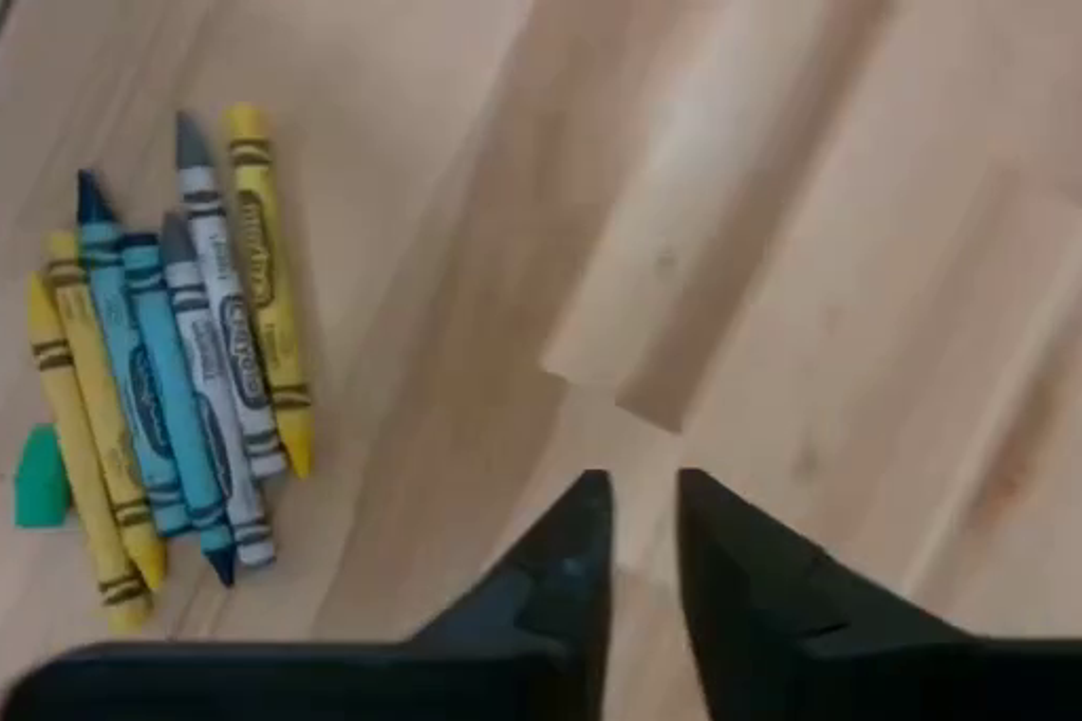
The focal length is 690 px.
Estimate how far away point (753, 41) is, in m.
0.182
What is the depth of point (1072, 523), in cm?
20.7
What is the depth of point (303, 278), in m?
0.173
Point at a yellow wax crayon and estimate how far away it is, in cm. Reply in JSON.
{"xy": [123, 590], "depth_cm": 17.0}
